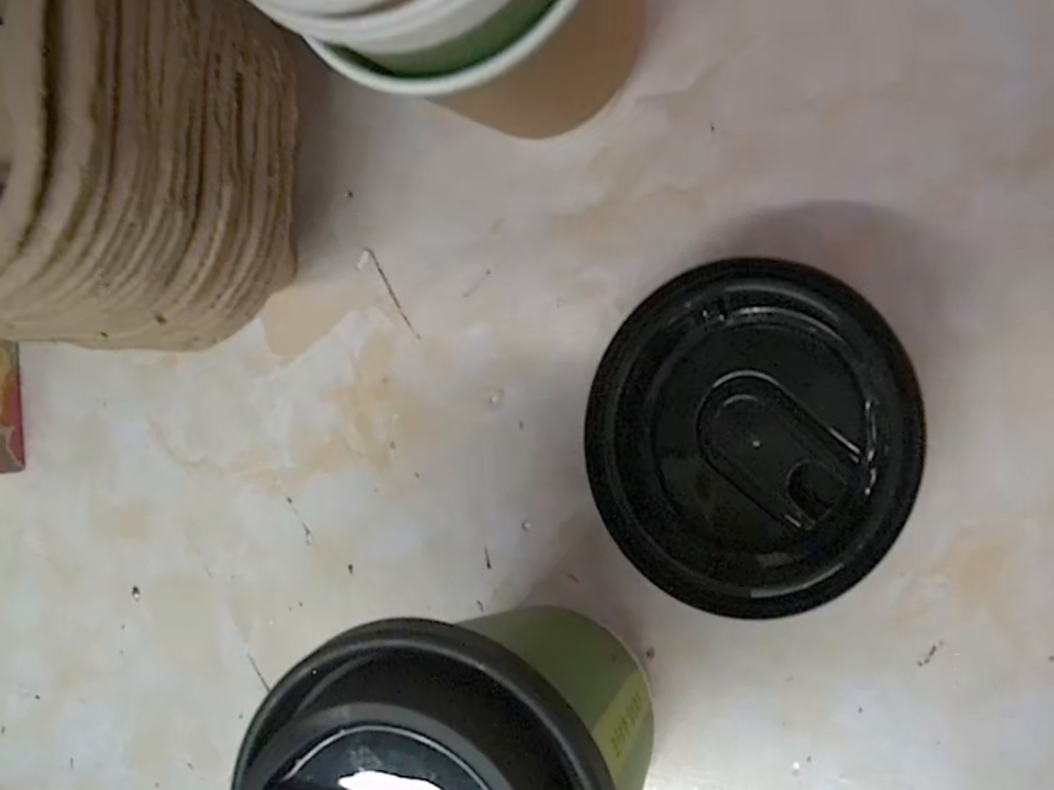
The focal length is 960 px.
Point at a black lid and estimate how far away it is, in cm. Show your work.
Position in the image: (753, 404)
Edges: (588, 405), (921, 471)
Apparent size = sqrt((921 - 588)**2 + (471 - 405)**2) = 339 px
Real size ~ 9.1 cm
Distance from the camera = focal length * real size / apparent size = 960 * 9.1 / 339 = 25.8 cm
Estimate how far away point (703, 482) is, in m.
0.280
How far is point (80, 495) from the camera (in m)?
0.364
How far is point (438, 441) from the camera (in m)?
0.322
